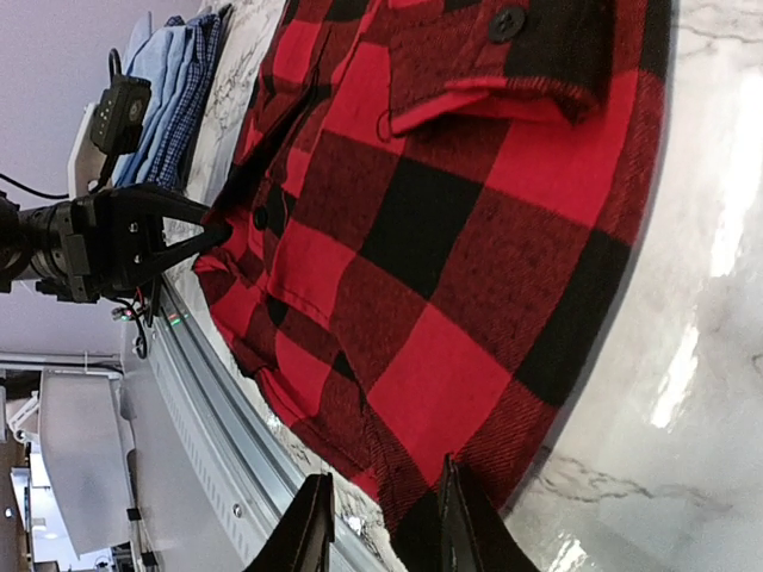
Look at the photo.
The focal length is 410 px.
<question>State the distance between the gripper fingertips and the flannel shirt @ (433, 197).
[1] 17.8 cm [2] 8.6 cm</question>
<answer>[2]</answer>
<question>Say the move that gets the fingers lined up with the button @ (507, 24).
[1] right 3.4 cm / up 10.9 cm [2] left 3.4 cm / up 10.9 cm [3] right 3.4 cm / down 10.9 cm [4] left 3.4 cm / down 10.9 cm</question>
<answer>[1]</answer>
<question>How much more must the gripper move forward for its fingers to be level with the button @ (507, 24)?
[1] 4.5 cm [2] 1.1 cm [3] 1.8 cm [4] 2.8 cm</question>
<answer>[1]</answer>
